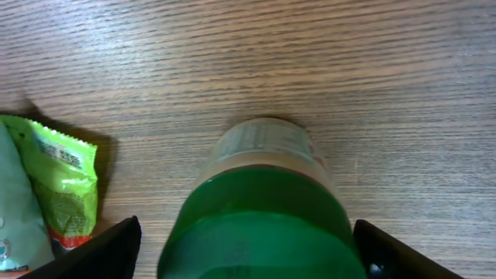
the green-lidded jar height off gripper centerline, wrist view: Up 2.3 cm.
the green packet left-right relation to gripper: Left.
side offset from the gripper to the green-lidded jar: Right 0.5 cm.
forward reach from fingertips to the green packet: 6.5 cm.
